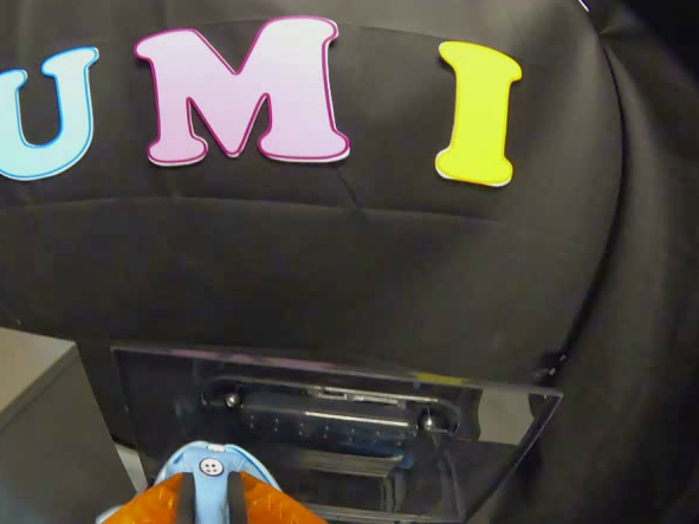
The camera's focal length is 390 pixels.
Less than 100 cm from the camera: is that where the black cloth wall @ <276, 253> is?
Yes.
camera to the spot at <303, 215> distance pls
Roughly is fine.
The camera sees the spot at <303, 215> at a depth of 66 cm.
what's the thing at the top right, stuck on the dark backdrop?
a yellow letter i
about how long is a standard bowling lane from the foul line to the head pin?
it's 60 feet, or about 18 metres.
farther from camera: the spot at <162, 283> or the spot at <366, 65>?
Of the spot at <162, 283> and the spot at <366, 65>, the more remote from the camera is the spot at <162, 283>.
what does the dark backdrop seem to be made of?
black fabric
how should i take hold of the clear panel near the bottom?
gently by its edges, so it doesn't get scratched
